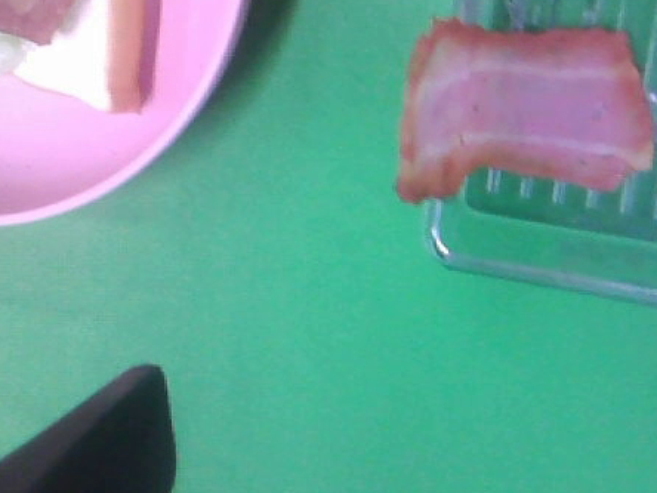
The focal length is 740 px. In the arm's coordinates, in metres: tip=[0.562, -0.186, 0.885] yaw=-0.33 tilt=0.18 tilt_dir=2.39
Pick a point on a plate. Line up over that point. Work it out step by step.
Plate: at (25, 153)
Where the gripper would land: (470, 193)
Error right in the picture ≈ -0.155 m
Error up in the picture ≈ 0.008 m
Picture right, in the arm's axes = (cos(yaw), sin(yaw)) = (cos(-0.33), sin(-0.33)) = (0.946, -0.324)
Picture up, in the arm's axes = (-sin(yaw), cos(yaw)) = (0.324, 0.946)
Move = error right × picture right + error up × picture up = -0.155 × (0.946, -0.324) + 0.008 × (0.324, 0.946) = (-0.144, 0.058) m
Goal = tip + move = (0.562, -0.186) + (-0.144, 0.058) = (0.418, -0.128) m
Length of the move = √((-0.144)² + 0.058²) = 0.155 m
Lined up before the move (within 0.02 m)? 0.155 ≥ 0.02, so no
